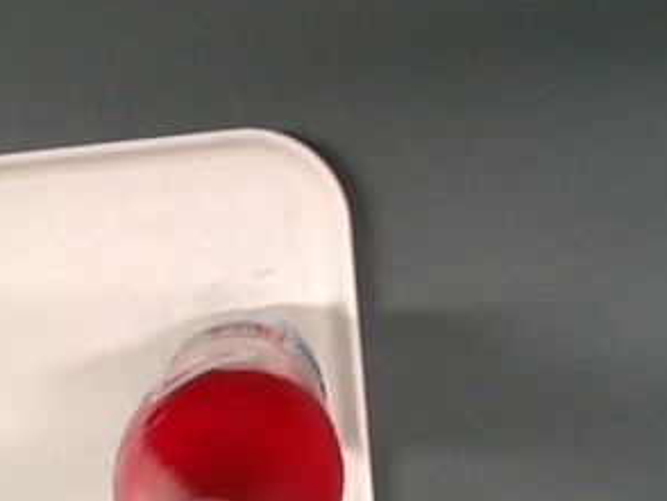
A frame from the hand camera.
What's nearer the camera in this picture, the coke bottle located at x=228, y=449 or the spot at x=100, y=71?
The coke bottle located at x=228, y=449
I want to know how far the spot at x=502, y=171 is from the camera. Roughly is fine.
312 mm
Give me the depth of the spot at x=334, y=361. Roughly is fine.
315 mm
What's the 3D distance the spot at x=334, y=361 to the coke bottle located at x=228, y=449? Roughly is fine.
148 mm
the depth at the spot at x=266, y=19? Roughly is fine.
307 mm
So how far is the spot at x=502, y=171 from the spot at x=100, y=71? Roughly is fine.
145 mm
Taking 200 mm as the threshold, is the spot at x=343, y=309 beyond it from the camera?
Yes
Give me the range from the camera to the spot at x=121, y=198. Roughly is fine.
311 mm
